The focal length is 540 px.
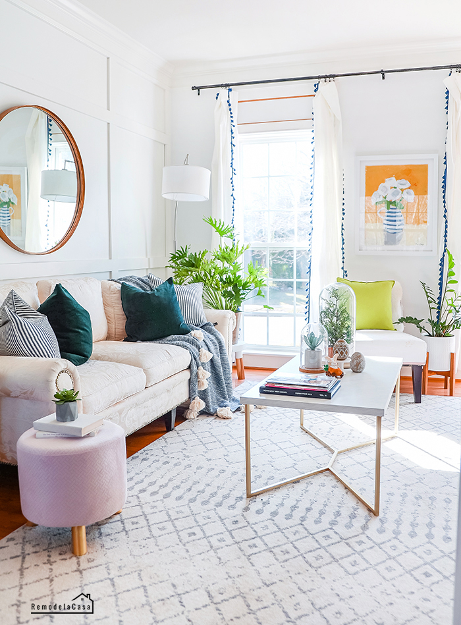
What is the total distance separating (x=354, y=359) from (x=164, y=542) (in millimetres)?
1330

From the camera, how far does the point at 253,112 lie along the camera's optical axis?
16.5ft

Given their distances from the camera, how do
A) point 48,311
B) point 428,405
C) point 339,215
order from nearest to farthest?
point 48,311, point 428,405, point 339,215

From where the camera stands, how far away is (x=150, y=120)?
4.94m

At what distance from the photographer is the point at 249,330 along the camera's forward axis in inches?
210

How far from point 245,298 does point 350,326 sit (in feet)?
7.06

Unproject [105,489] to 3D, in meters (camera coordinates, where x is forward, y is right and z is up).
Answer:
(2.05, -0.48, -0.68)

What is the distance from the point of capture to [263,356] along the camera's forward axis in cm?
518

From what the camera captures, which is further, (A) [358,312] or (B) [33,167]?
(A) [358,312]

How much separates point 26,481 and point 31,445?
142 mm

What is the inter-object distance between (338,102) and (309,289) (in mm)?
1659

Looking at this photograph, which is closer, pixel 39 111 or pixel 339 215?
pixel 39 111

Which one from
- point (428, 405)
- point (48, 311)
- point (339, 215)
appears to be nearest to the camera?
point (48, 311)

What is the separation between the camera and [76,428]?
6.63 feet

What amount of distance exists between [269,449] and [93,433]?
49.2 inches

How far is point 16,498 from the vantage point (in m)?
2.47

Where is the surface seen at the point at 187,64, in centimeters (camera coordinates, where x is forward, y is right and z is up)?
(504, -40, 233)

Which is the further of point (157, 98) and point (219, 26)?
point (157, 98)

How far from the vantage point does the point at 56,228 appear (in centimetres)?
371

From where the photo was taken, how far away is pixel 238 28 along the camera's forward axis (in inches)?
165

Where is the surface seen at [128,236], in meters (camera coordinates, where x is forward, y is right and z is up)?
(4.68, -0.89, 0.66)

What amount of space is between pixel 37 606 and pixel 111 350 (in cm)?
175

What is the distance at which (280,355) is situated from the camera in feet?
16.8
